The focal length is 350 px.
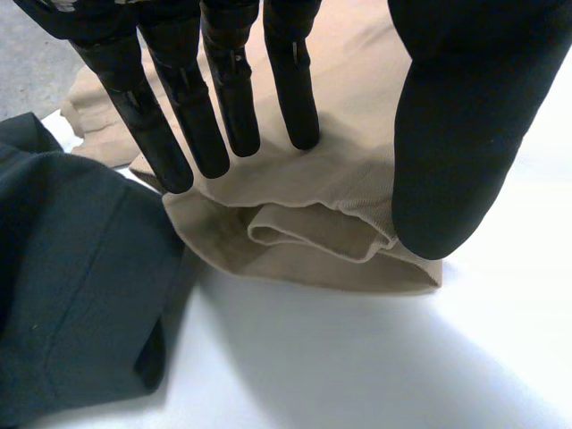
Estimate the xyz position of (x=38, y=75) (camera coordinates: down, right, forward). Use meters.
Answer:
(-0.236, -0.411, 0.576)

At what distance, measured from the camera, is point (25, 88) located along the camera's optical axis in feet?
1.879

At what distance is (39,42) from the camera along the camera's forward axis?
561 millimetres

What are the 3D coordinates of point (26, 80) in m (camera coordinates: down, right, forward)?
(-0.224, -0.427, 0.570)

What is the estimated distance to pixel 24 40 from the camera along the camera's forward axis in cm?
55.1

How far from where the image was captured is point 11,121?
0.361 meters

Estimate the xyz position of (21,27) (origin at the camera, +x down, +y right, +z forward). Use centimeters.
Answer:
(-29.6, -41.3, 54.2)

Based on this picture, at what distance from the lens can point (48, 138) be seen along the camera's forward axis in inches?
14.90

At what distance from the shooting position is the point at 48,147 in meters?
0.376

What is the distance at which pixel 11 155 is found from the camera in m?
0.277

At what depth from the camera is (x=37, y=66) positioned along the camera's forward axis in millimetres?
570

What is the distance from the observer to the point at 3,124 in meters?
0.357
